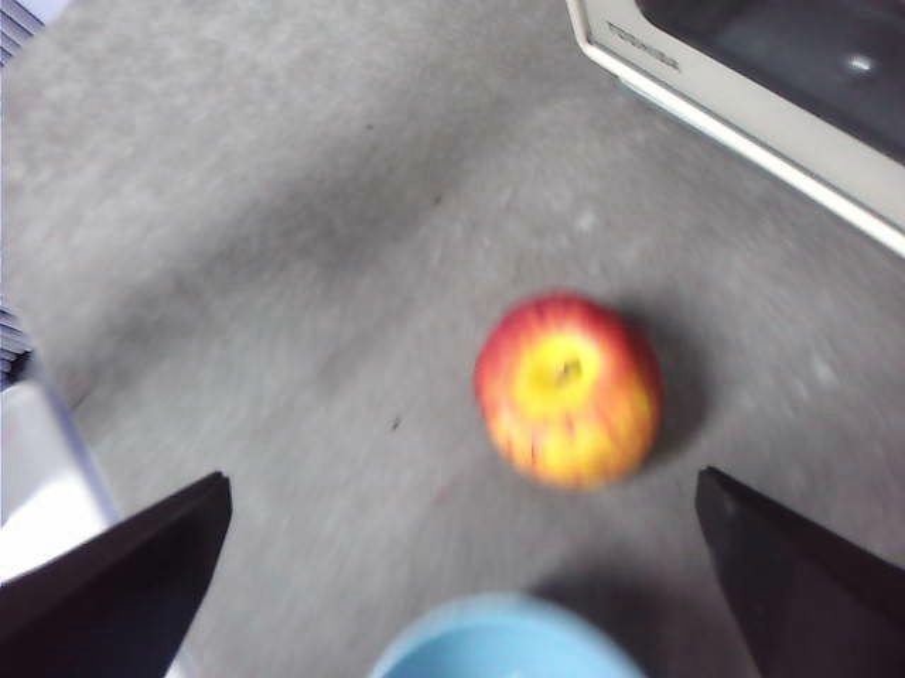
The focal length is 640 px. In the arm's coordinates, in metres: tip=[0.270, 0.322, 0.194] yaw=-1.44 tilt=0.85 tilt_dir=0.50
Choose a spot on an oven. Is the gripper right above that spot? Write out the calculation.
Oven: at (762, 86)
Spot straight below the gripper: (610, 555)
Gap right in the image ≈ 0.079 m
Gap up in the image ≈ 0.157 m
Image right, in the arm's axes = (cos(yaw), sin(yaw)) = (cos(-1.44), sin(-1.44)) = (0.130, -0.991)
Image up, in the arm's axes = (-sin(yaw), cos(yaw)) = (0.991, 0.130)
Move = gap right · image right + gap up · image up = 0.079 · (0.130, -0.991) + 0.157 · (0.991, 0.130) = (0.166, -0.058) m
New position = tip + move = (0.270, 0.322) + (0.166, -0.058) = (0.436, 0.264) m
Distance to move = √(0.166² + (-0.058)²) = 0.176 m
Lined up (within 0.02 m)? 0.176 ≥ 0.02, so no
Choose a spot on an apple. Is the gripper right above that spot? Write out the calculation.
Apple: at (569, 391)
Spot straight below the gripper: (610, 555)
Gap right in the image ≈ 0.000 m
Gap up in the image ≈ 0.050 m
Image right, in the arm's axes = (cos(yaw), sin(yaw)) = (cos(-1.44), sin(-1.44)) = (0.130, -0.991)
Image up, in the arm's axes = (-sin(yaw), cos(yaw)) = (0.991, 0.130)
Move = gap right · image right + gap up · image up = 0.000 · (0.130, -0.991) + 0.050 · (0.991, 0.130) = (0.050, 0.007) m
New position = tip + move = (0.270, 0.322) + (0.050, 0.007) = (0.320, 0.329) m
Distance to move = √(0.050² + 0.007²) = 0.050 m
Lined up (within 0.02 m)? 0.050 ≥ 0.02, so no
